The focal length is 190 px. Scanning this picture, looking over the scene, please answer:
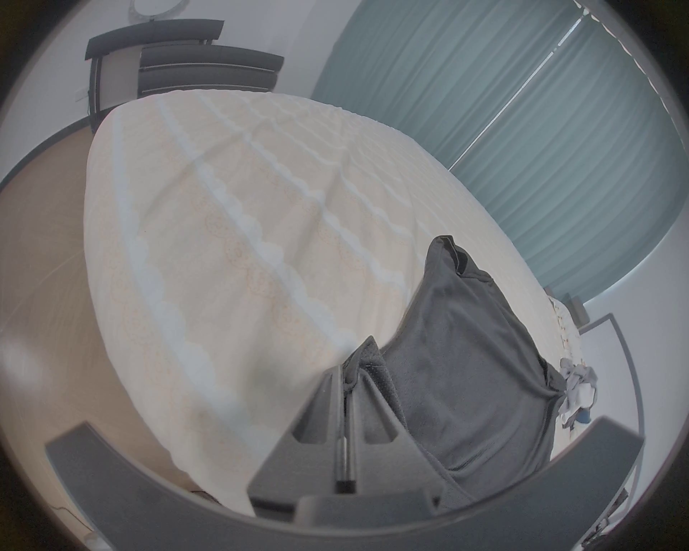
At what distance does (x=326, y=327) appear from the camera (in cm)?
11.9

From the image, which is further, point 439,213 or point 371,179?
point 439,213

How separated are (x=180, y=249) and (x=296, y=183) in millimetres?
126

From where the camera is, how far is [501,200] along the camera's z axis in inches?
43.42

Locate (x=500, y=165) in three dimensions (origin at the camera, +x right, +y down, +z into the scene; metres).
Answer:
(1.151, -0.808, 0.992)

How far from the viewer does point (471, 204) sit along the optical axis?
703 millimetres

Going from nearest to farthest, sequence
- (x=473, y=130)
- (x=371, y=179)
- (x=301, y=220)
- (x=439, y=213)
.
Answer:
(x=301, y=220) < (x=371, y=179) < (x=439, y=213) < (x=473, y=130)

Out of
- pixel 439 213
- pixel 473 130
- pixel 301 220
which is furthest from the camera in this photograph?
pixel 473 130

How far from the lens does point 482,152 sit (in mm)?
1025

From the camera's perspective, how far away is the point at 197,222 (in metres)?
0.109

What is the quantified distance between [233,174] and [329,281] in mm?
135

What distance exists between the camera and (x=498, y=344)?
19.6 cm

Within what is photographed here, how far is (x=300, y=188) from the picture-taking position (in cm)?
17.5

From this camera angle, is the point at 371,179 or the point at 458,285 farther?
the point at 371,179

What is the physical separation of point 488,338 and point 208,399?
10.83 inches

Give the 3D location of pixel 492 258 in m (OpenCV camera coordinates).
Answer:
(0.389, -0.045, 0.408)

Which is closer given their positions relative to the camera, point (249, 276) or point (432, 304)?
point (249, 276)

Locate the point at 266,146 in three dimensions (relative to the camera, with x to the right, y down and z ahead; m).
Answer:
(-0.096, -0.160, 0.193)

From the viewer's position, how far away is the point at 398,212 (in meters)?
0.244

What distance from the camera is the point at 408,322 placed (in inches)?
5.71

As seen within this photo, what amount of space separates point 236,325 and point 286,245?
0.068 metres

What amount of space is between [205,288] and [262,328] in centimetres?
4.2

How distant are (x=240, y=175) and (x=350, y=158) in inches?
7.57
